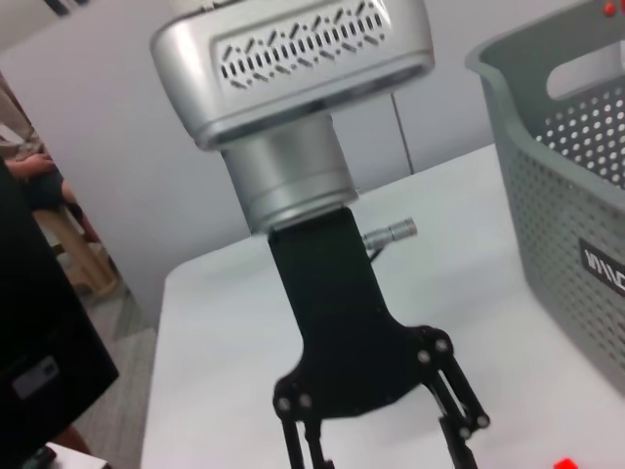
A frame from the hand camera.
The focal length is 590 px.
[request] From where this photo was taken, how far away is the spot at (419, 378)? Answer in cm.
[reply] ~28.6 centimeters.
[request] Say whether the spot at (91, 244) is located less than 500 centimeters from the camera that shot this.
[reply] Yes.
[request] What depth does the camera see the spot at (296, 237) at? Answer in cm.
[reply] ~27.3 centimeters.
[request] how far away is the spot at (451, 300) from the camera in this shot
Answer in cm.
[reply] ~49.5 centimeters.
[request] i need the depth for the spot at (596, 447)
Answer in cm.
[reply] ~34.3 centimeters.
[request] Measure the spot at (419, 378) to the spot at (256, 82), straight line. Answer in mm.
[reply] ~158 millimeters.
